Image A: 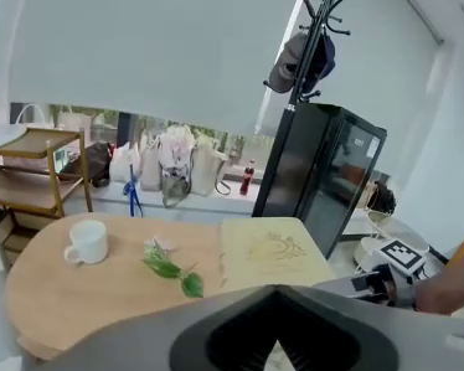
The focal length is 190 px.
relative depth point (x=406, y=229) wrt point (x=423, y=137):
-271 millimetres
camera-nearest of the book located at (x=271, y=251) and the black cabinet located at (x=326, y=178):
the book
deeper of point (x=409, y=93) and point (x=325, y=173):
point (x=409, y=93)
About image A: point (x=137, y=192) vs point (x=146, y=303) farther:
point (x=137, y=192)
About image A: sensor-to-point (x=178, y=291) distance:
469 millimetres
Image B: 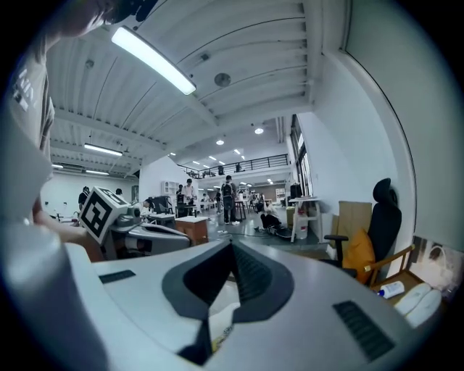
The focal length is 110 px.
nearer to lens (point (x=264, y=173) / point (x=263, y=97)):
point (x=263, y=97)
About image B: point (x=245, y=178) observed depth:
5177 millimetres
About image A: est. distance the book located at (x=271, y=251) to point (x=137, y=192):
997 millimetres
